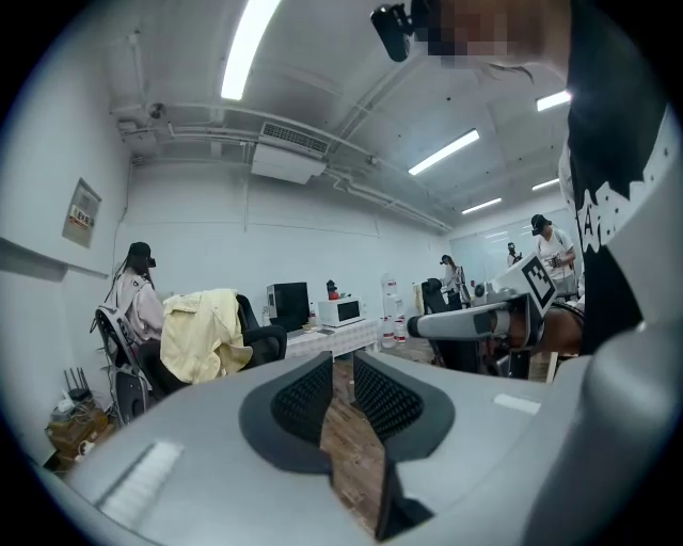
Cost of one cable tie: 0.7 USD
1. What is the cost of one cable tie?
0.7 USD
2. Please identify which of the shirt at (209, 332) and the surface at (472, 188) is nearest the camera.
The shirt at (209, 332)
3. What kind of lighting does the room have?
Bright white ceiling lights.
4. Give the depth of the surface at (364, 240) relative to the camera. Measure in meters.
3.25 meters
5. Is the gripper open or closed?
It is open.
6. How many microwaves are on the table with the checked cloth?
There is one microwave on the table.
